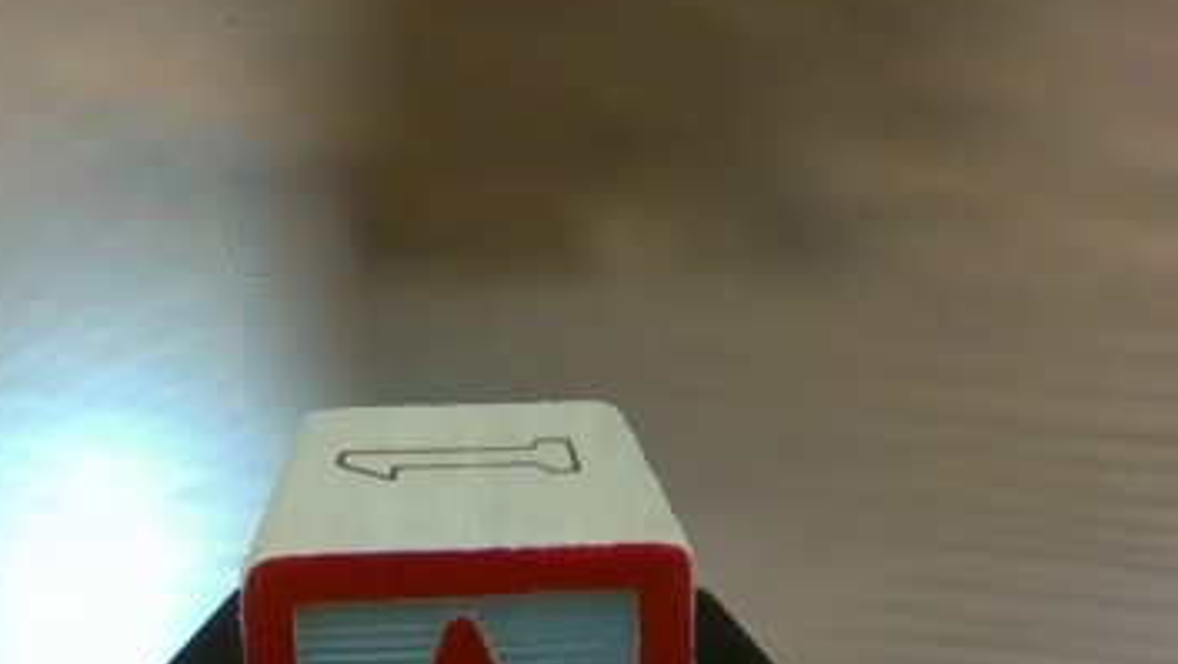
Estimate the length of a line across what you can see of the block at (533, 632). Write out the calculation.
Actual size ~ 2.8 cm
Edges: (245, 632), (692, 632)
Size in the image = 692 - 245 = 447 px
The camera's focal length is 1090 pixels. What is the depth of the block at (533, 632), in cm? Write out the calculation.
Distance from the camera = focal length * actual size / size in the image = 1090 * 2.8 / 447 = 6.8 cm
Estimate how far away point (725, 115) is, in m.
0.139
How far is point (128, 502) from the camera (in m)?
0.140
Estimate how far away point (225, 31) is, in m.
0.133
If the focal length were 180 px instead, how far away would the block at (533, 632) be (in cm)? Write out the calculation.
Distance from the camera = focal length * actual size / size in the image = 180 * 2.8 / 447 = 1.1 cm
